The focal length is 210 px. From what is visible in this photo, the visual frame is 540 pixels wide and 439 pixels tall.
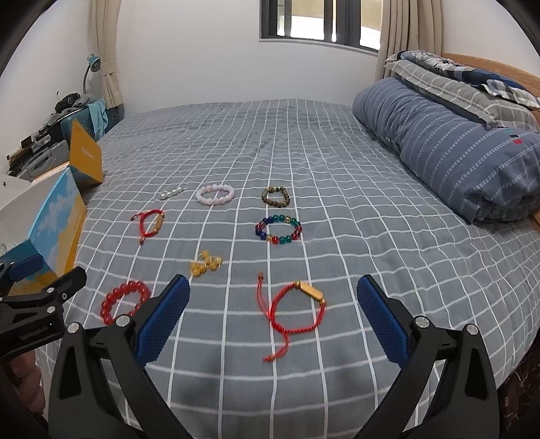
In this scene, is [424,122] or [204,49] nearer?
[424,122]

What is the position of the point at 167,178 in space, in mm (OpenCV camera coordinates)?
(-266, -102, 455)

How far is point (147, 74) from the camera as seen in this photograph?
894 millimetres

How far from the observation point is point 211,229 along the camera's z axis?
307 mm

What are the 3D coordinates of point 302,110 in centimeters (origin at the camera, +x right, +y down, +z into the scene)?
(13.3, -54.4, 92.9)

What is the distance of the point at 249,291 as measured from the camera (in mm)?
231

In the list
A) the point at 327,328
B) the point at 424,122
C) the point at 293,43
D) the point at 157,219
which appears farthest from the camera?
the point at 293,43

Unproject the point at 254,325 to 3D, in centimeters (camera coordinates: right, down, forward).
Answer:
(-2.3, 11.0, 19.7)

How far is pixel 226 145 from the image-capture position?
25.25 inches

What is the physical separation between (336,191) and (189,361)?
38.2 centimetres

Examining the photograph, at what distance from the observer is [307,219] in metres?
0.334

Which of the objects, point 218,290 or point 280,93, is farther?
point 280,93

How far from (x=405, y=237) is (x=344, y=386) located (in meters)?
0.249

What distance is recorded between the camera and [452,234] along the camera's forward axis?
289 millimetres

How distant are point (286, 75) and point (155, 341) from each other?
1.256m

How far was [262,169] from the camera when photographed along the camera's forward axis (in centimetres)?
49.1

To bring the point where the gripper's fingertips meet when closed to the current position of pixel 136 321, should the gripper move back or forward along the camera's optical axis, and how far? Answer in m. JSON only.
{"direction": "back", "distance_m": 0.066}

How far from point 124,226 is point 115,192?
173 mm

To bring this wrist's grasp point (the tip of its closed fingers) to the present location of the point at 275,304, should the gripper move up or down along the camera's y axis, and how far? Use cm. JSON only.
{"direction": "down", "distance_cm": 5.7}

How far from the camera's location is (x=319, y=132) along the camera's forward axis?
78.0 centimetres

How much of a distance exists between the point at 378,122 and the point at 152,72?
1319mm

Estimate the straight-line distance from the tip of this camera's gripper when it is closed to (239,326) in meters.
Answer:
0.107

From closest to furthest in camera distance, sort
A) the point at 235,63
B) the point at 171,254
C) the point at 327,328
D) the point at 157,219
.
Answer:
the point at 327,328, the point at 171,254, the point at 157,219, the point at 235,63

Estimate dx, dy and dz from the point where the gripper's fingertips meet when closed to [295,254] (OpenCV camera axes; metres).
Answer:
(0.025, 0.010, 0.147)

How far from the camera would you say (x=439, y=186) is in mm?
372

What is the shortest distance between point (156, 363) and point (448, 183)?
57.8cm

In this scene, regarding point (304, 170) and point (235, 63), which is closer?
point (304, 170)
